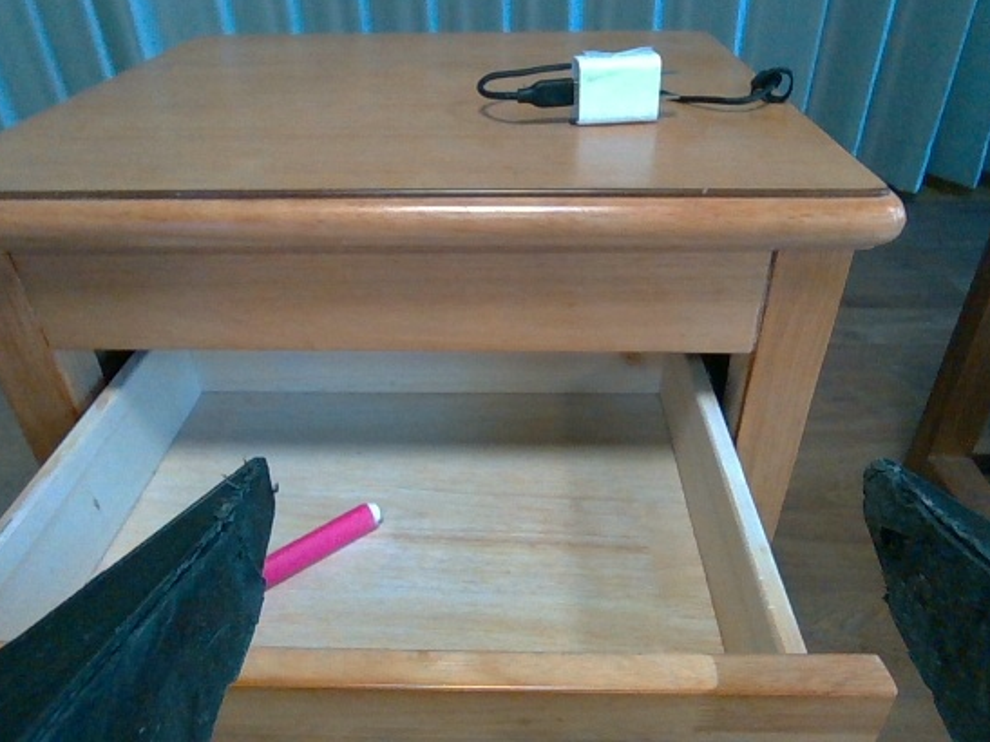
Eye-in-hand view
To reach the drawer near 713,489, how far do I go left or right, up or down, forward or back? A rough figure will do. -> Right 102 millimeters; down 190 millimeters; forward 197 millimeters.
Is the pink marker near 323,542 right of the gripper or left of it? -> Left.
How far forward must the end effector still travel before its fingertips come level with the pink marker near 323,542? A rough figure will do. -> ~208 millimeters.
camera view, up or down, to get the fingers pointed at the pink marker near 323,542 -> Down.
